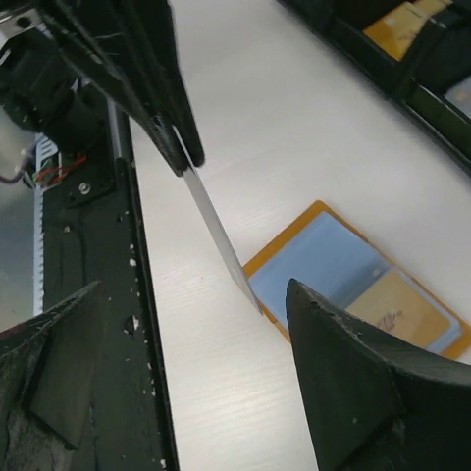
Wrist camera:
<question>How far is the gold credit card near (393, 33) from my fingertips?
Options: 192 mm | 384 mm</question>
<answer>384 mm</answer>
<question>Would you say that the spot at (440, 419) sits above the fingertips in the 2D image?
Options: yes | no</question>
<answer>no</answer>
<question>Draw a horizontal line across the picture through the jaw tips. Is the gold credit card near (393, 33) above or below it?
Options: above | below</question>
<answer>above</answer>
